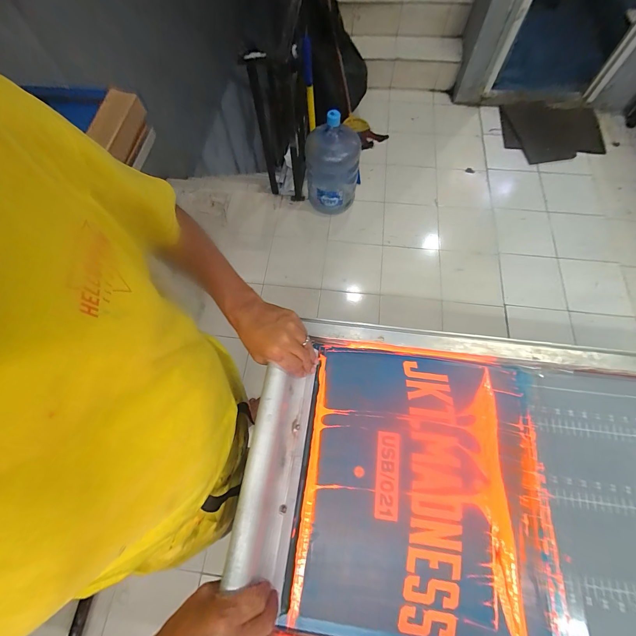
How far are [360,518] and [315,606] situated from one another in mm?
117

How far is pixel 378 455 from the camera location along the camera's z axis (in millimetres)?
456

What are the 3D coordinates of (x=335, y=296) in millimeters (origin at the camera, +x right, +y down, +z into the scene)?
(89, -108, 1464)

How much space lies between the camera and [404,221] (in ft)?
5.090

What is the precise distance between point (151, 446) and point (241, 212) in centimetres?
161.9

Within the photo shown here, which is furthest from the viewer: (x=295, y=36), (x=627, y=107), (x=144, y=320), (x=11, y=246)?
(x=627, y=107)

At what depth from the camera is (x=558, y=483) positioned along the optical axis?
1.406ft

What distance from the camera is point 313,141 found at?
134.4cm

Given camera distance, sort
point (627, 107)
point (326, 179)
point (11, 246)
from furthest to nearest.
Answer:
point (627, 107)
point (326, 179)
point (11, 246)

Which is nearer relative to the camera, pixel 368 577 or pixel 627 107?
pixel 368 577

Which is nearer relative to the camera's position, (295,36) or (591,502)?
(591,502)

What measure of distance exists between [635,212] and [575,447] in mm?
1741

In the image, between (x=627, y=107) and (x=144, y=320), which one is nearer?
(x=144, y=320)

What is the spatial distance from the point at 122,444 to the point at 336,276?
1329 millimetres

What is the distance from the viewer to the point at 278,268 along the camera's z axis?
153.1 centimetres

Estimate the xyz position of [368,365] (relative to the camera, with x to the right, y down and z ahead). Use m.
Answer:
(0.089, 0.083, 0.510)

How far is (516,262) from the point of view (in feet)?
4.754

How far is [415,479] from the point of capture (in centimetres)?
43.9

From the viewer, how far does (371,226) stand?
1.551 m

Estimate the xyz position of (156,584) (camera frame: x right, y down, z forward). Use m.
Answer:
(-0.581, 0.961, 1.057)

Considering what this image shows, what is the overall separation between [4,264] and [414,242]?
1553 mm

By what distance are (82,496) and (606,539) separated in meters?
0.620

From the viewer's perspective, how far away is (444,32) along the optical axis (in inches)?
70.11
